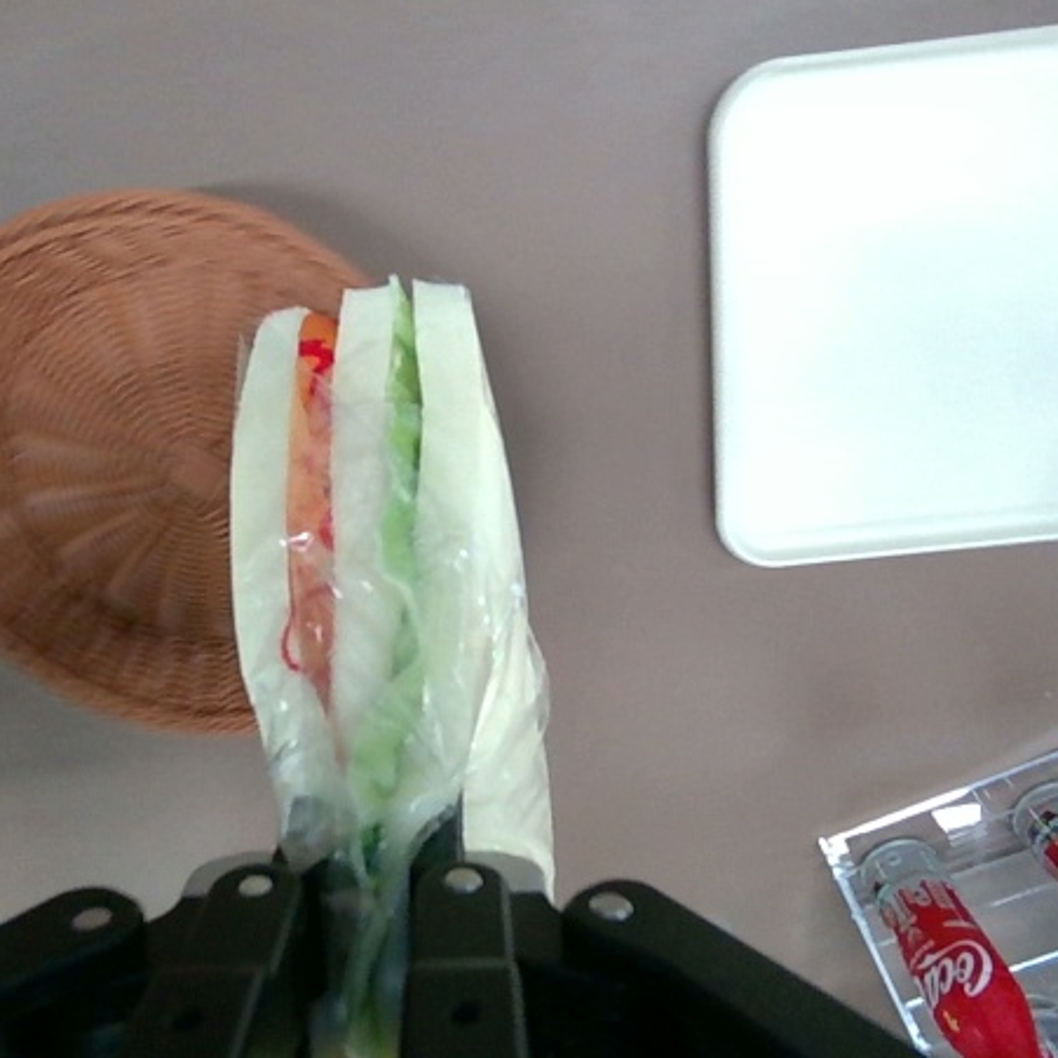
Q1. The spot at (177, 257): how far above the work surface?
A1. The spot at (177, 257) is 2 centimetres above the work surface.

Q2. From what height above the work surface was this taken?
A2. The camera is 48 centimetres above the work surface.

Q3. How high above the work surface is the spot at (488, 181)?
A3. Relative to the work surface, the height of the spot at (488, 181) is 0 centimetres.

